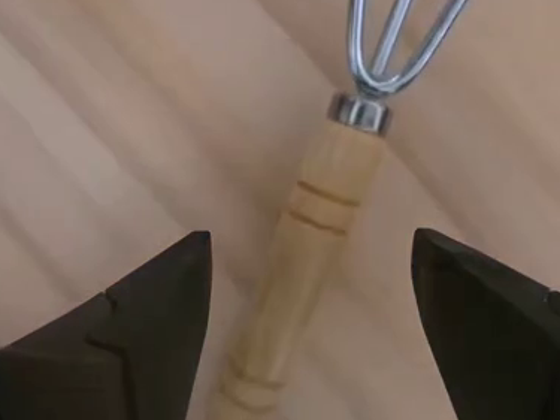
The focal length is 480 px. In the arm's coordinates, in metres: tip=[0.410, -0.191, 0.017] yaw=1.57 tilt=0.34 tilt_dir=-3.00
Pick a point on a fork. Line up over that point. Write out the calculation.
Fork: pixel (320, 196)
Where the gripper would land: (314, 246)
Offset right in the picture ≈ 0.001 m
Offset up in the picture ≈ 0.011 m
Picture right, in the arm's axes = (cos(yaw), sin(yaw)) = (cos(1.57), sin(1.57)) = (0.001, 1.000)
Picture up, in the arm's axes = (-sin(yaw), cos(yaw)) = (-1.000, 0.001)
Move = offset right × picture right + offset up × picture up = 0.001 × (0.001, 1.000) + 0.011 × (-1.000, 0.001) = (-0.011, 0.001) m
New position = tip + move = (0.410, -0.191) + (-0.011, 0.001) = (0.399, -0.190) m
Distance to move = √((-0.011)² + 0.001²) = 0.011 m
Lined up already (within 0.02 m)? 0.011 < 0.02, so yes
